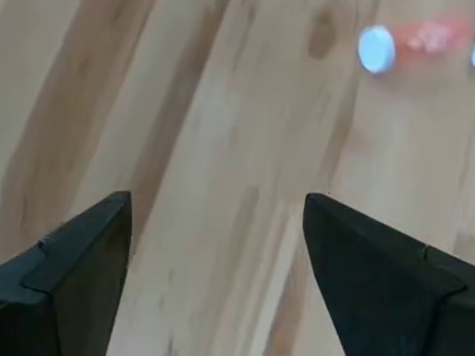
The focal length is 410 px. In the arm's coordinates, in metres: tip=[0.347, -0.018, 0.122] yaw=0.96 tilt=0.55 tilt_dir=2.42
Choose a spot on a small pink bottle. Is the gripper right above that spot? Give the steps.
Small pink bottle: pixel (393, 44)
Going straight down, the gripper lands at: (190, 218)
Error right in the image ≈ 0.122 m
Error up in the image ≈ 0.103 m
Image right, in the arm's axes = (cos(yaw), sin(yaw)) = (cos(0.96), sin(0.96)) = (0.574, 0.819)
Image up, in the arm's axes = (-sin(yaw), cos(yaw)) = (-0.819, 0.574)
Move = error right × image right + error up × image up = 0.122 × (0.574, 0.819) + 0.103 × (-0.819, 0.574) = (-0.014, 0.159) m
New position = tip + move = (0.347, -0.018) + (-0.014, 0.159) = (0.333, 0.141) m
Distance to move = √((-0.014)² + 0.159²) = 0.160 m
Lined up (within 0.02 m)? 0.160 ≥ 0.02, so no
